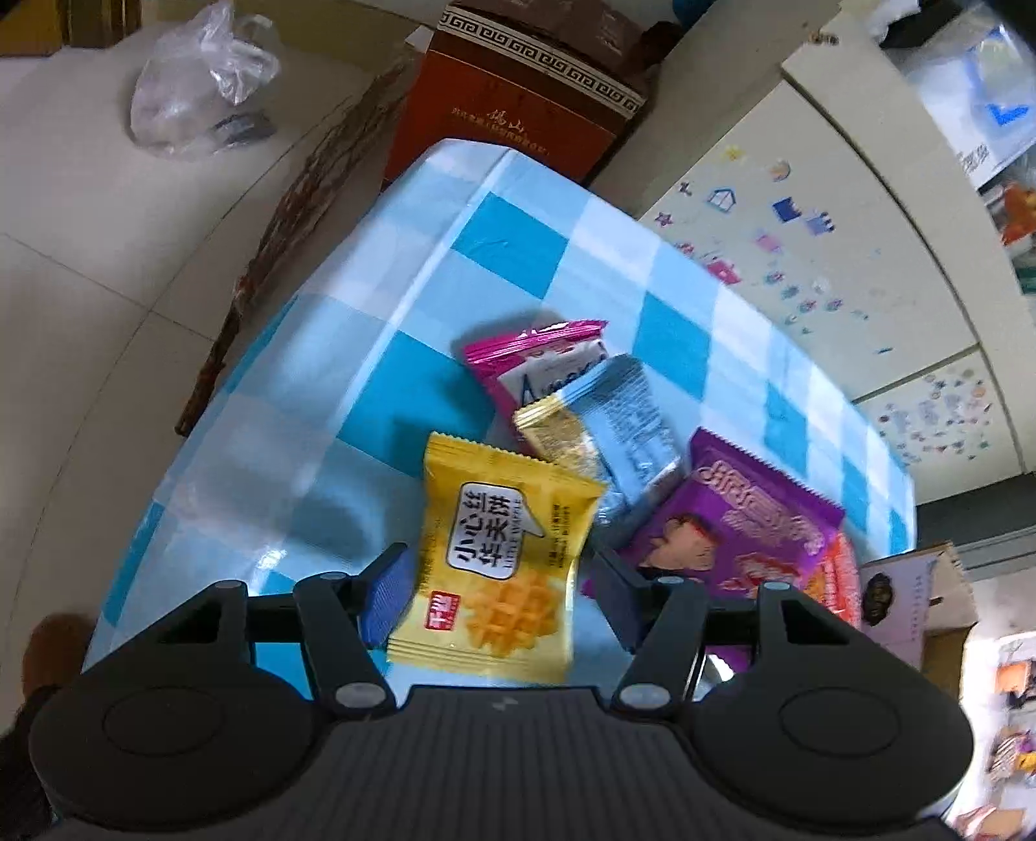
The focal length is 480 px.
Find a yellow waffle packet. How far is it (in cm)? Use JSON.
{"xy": [509, 521], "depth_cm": 16.7}
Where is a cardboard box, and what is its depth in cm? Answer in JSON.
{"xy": [534, 77], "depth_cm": 34.7}
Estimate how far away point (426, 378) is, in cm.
19.6
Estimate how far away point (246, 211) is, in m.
0.461
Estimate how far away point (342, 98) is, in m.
0.566
